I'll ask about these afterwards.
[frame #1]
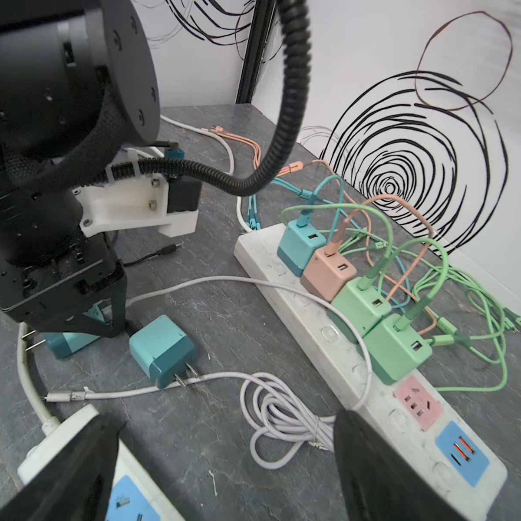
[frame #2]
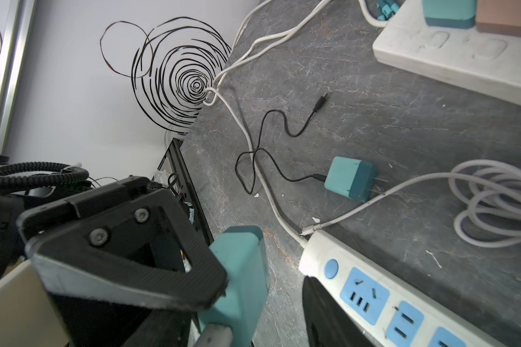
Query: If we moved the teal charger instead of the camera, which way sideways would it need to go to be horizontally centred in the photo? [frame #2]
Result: Left.
